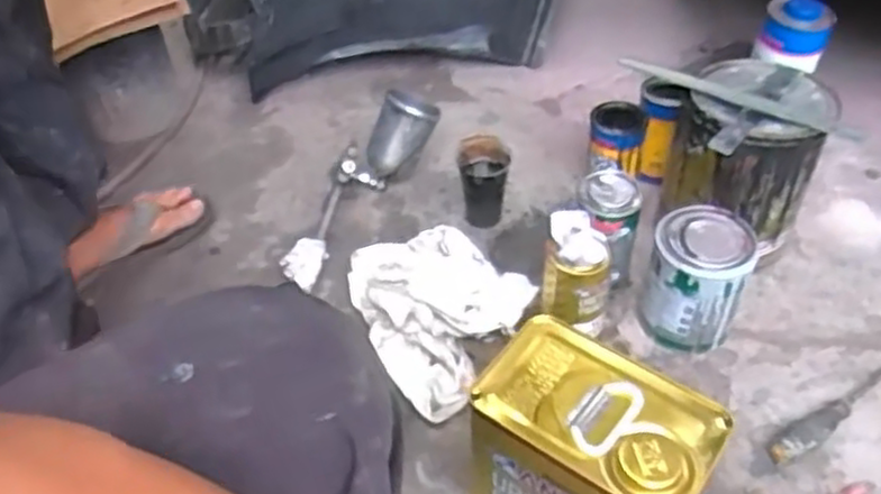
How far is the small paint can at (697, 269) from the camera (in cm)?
89.3
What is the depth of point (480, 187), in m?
1.025
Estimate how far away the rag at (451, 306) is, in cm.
93.4
